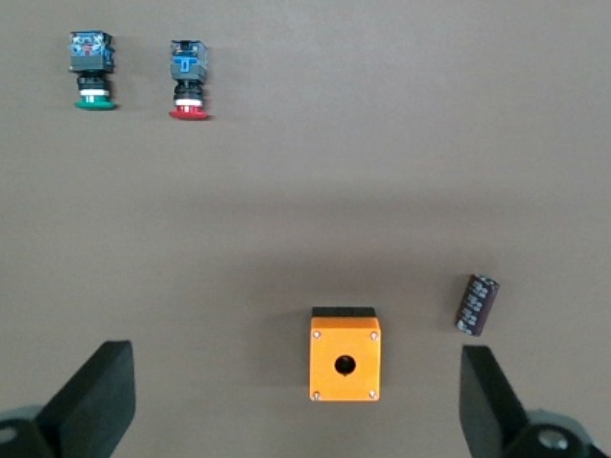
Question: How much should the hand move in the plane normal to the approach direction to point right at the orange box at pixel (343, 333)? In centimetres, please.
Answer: 2 cm right; 17 cm down

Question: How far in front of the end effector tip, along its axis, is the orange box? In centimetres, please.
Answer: 39 cm

